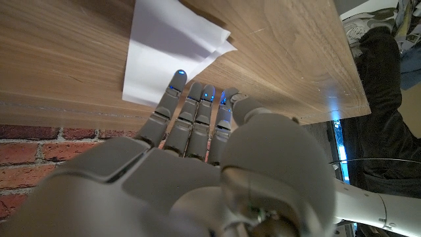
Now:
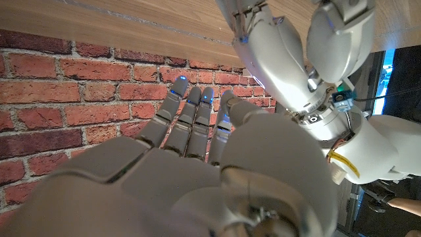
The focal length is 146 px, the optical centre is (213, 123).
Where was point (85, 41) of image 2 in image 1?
[73, 126]
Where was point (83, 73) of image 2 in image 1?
[64, 154]
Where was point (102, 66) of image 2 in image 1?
[84, 147]
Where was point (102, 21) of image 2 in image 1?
[92, 117]
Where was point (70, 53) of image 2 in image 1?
[56, 138]
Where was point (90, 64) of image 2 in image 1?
[73, 146]
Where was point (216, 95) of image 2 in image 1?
hidden
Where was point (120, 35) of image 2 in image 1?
[106, 123]
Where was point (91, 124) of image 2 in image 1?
hidden
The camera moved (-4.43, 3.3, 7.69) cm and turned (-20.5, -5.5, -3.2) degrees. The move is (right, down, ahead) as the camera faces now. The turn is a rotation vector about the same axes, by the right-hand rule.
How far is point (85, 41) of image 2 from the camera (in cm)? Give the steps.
In image 1: (73, 126)
Lens distortion: small, but non-square pixels can throw off triangulation
Depth by eye ≈ 45.9 cm
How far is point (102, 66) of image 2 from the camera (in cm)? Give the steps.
In image 1: (84, 147)
Lens distortion: small, but non-square pixels can throw off triangulation
Depth by eye ≈ 51.2 cm
